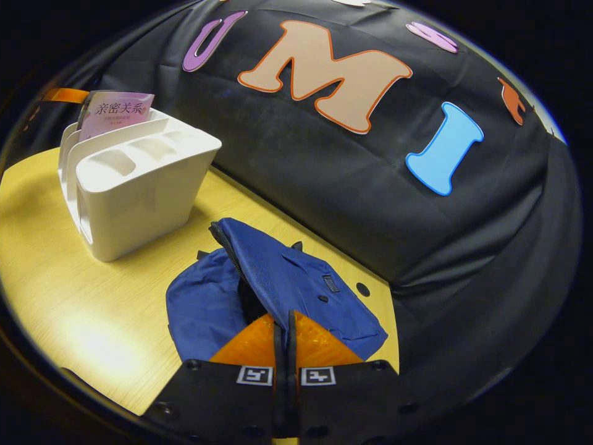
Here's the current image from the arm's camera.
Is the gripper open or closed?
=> The gripper looks closed, with its fingers close together.
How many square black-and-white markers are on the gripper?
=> Two markers
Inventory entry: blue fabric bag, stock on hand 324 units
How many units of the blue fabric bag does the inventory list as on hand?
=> The inventory lists 324 units on hand.
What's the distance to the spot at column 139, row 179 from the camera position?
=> 181 millimetres
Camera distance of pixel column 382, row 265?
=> 593 millimetres
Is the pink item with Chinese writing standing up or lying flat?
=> It is standing up in the white holder.
